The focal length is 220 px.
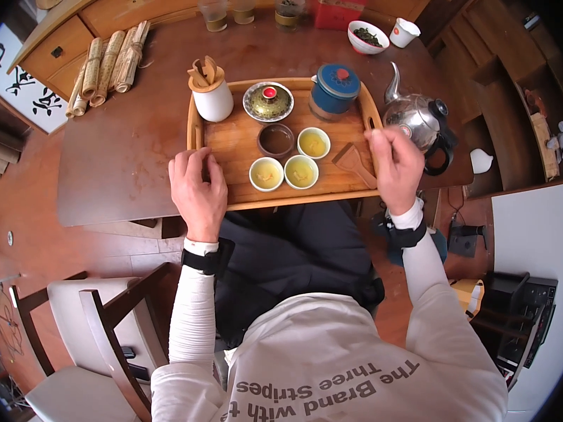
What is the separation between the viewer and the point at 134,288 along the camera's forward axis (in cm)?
59.1

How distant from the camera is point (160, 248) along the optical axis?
974 mm

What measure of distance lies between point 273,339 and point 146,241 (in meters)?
0.95

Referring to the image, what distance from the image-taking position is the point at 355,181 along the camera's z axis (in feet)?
1.29

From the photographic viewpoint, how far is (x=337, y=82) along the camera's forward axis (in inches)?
11.50

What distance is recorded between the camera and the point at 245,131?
1.263ft

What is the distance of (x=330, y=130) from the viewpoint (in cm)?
40.2

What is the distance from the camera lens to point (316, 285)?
44.6 centimetres

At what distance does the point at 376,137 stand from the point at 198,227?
0.27 m

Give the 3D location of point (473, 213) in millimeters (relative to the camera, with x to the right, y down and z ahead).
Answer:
(1614, 16, 1277)

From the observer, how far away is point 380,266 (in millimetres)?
983

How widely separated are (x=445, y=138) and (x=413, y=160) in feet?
0.51

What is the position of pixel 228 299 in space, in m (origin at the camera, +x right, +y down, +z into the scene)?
(-0.107, 0.183, 0.410)

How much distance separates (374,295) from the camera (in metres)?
0.50

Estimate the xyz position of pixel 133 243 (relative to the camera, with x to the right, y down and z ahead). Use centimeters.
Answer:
(-76.9, 16.8, 93.1)
